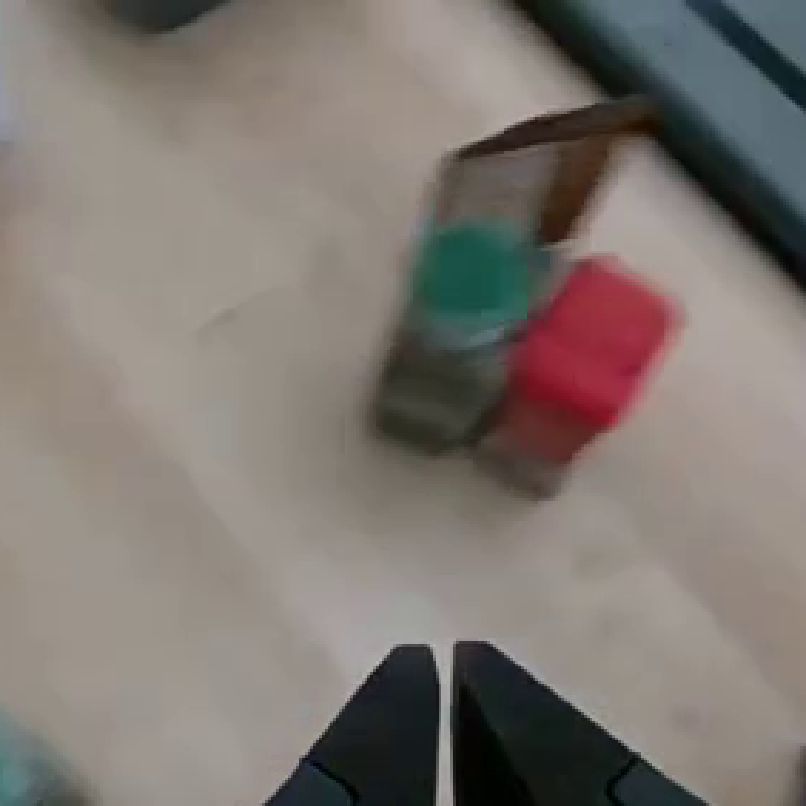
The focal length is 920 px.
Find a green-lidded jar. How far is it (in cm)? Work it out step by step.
Position in the image: (479, 260)
Edge pixels: (406, 314), (504, 352)
Span in pixels = sqrt((504 - 406)^2 + (352 - 314)^2) = 105 px
Real span ≈ 3.8 cm
Distance = focal length * real span / span in pixels = 920 * 3.8 / 105 = 33.3 cm
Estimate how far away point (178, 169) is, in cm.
44.8
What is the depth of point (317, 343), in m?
0.423
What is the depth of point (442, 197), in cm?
34.3
